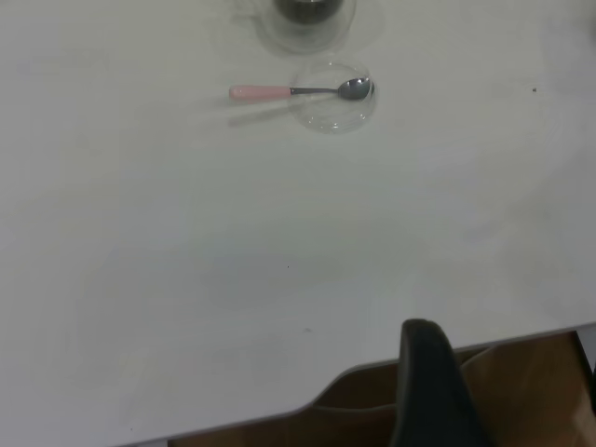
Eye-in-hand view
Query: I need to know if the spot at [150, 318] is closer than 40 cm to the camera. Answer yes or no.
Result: no
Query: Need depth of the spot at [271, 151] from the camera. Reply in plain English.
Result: The spot at [271, 151] is at a depth of 54.6 cm.
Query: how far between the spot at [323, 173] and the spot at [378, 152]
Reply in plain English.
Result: Measured point to point, the spot at [323, 173] and the spot at [378, 152] are 5.8 cm apart.
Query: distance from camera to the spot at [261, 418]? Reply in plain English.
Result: From where the picture was taken, the spot at [261, 418] is about 44.4 cm away.
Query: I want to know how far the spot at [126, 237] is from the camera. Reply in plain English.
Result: Measured from the camera, the spot at [126, 237] is 50.6 cm away.
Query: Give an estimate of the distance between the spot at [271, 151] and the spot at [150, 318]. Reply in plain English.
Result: The 3D distance between the spot at [271, 151] and the spot at [150, 318] comes to 19.2 cm.
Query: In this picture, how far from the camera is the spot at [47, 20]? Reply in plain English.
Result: The spot at [47, 20] is at a depth of 61.2 cm.
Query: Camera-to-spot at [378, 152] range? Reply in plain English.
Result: The camera is separated from the spot at [378, 152] by 54.6 cm.
